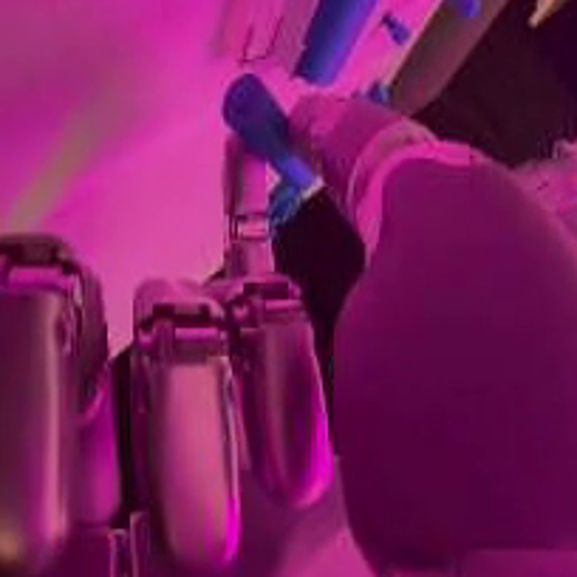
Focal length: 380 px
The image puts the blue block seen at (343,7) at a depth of 14.7 cm.
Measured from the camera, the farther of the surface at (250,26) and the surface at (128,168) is the surface at (128,168).
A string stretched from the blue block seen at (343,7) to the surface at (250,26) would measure 4.3 cm.
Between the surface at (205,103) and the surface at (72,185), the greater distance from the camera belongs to the surface at (205,103).
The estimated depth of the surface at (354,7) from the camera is 14.7 cm.
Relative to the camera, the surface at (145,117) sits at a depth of 15.2 cm.
